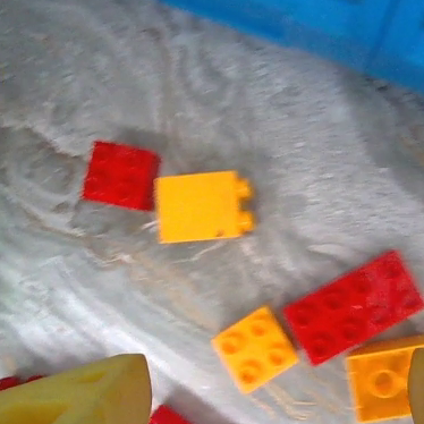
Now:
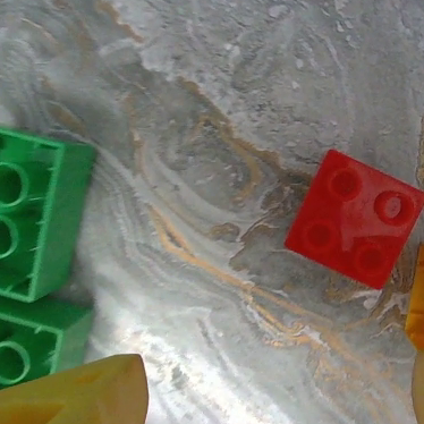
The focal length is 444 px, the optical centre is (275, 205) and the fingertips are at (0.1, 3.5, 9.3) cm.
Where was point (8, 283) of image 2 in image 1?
out of view
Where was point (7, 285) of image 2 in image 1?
out of view
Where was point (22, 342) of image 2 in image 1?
out of view
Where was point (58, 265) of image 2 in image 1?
out of view
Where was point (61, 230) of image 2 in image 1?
out of view
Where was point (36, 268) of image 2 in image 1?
out of view
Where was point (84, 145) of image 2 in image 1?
out of view
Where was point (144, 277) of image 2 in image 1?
[20, 246]
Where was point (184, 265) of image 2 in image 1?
[42, 233]
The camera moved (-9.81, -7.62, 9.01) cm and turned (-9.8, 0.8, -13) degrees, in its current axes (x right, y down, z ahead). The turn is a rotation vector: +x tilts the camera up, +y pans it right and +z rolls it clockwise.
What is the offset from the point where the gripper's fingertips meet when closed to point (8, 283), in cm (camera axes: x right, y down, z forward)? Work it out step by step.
Same point in image 1: out of view, so can't triangulate
Depth ≈ 13.1 cm
Right of the camera = (x - centre x) · depth / focal length = (8 - 275) · 13.1 / 444 = -7.9 cm
Down from the camera = (y - centre y) · depth / focal length = (283 - 205) · 13.1 / 444 = 2.3 cm
Offset = (right, down, depth) - fingertips = (-7.9, 2.3, 13.1) - (0.1, 3.5, 9.3) = (-8.0, -1.2, 3.8) cm
Between the fingers? no
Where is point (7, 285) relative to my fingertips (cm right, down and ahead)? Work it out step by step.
Same point in image 1: out of view, so can't triangulate
Depth ≈ 13.1 cm
Right of the camera = (x - centre x) · depth / focal length = (7 - 275) · 13.1 / 444 = -7.9 cm
Down from the camera = (y - centre y) · depth / focal length = (285 - 205) · 13.1 / 444 = 2.4 cm
Offset = (right, down, depth) - fingertips = (-7.9, 2.4, 13.1) - (0.1, 3.5, 9.3) = (-8.0, -1.1, 3.8) cm
Between the fingers? no
